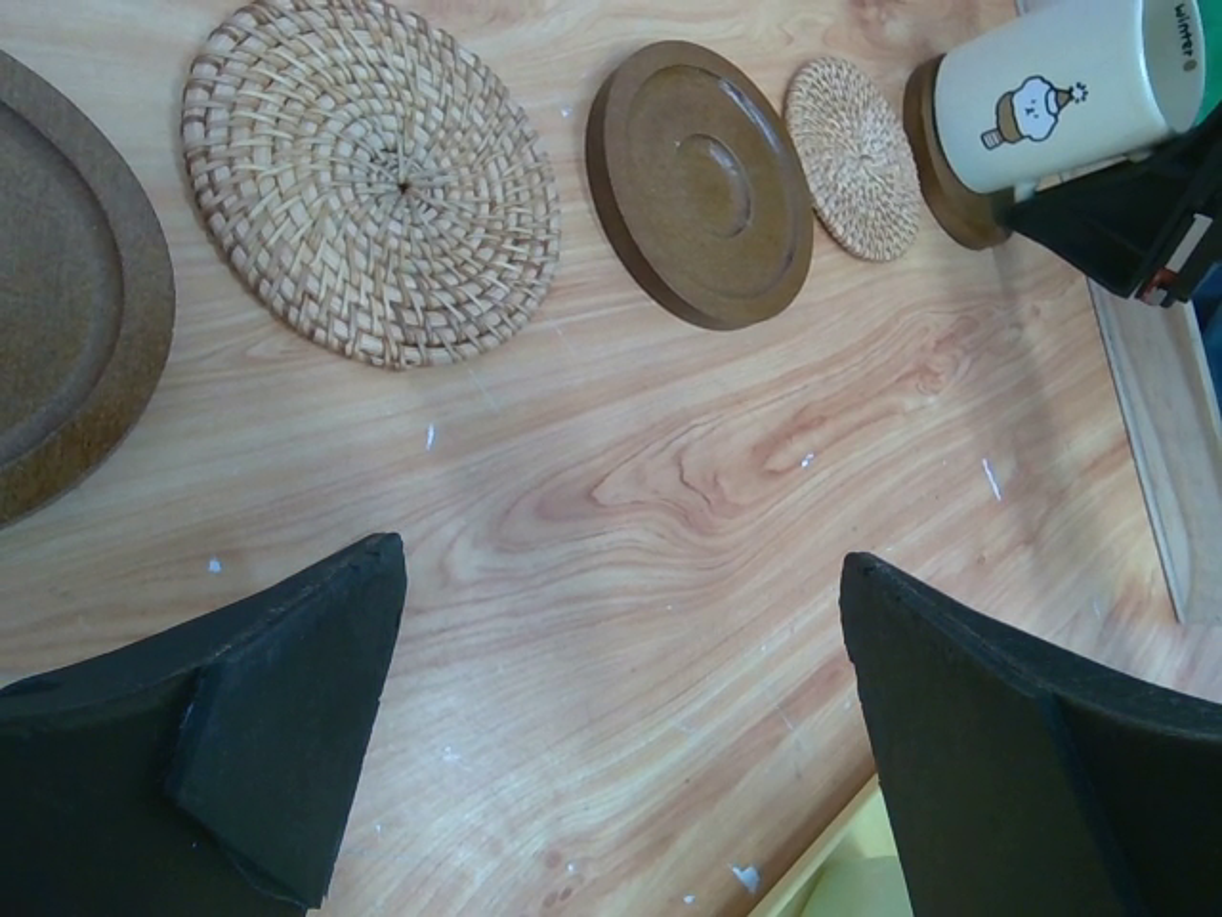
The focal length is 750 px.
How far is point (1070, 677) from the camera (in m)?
0.084
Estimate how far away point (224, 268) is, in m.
0.183
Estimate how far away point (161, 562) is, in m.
0.167
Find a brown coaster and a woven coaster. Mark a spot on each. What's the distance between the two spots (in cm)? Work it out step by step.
Brown coaster: at (697, 186), depth ≈ 28.2 cm
Woven coaster: at (371, 172), depth ≈ 20.4 cm
Gap across the image ≈ 10.1 cm
Depth gap = 28.2 - 20.4 = 7.8 cm
Total distance = √(gap across the image² + depth gap²) = √(10.1² + 7.8²) = 12.8 cm
